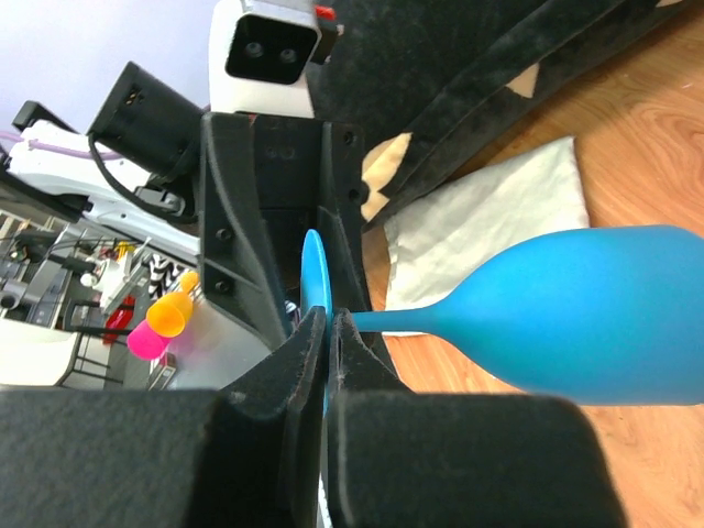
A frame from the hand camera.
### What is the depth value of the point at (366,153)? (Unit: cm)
47.8 centimeters

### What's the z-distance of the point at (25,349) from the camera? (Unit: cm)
338.0 centimeters

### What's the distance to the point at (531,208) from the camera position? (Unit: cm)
45.2 centimeters

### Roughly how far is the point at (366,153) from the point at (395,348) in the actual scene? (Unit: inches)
9.2 inches

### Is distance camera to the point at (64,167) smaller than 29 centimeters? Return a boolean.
false

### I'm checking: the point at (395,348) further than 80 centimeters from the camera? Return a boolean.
false

